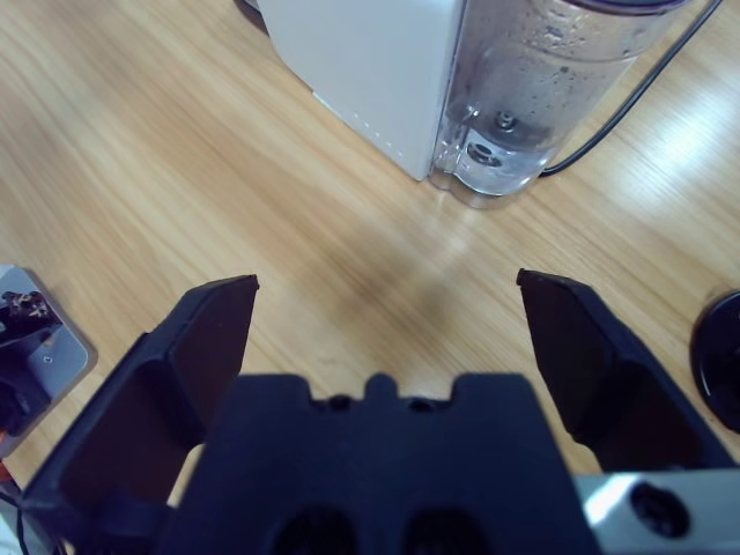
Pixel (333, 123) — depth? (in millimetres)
294 mm
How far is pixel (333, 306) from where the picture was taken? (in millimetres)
264 mm
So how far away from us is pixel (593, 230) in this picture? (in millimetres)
270 mm
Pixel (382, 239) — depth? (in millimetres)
273 mm
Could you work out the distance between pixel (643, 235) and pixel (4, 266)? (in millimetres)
511 mm
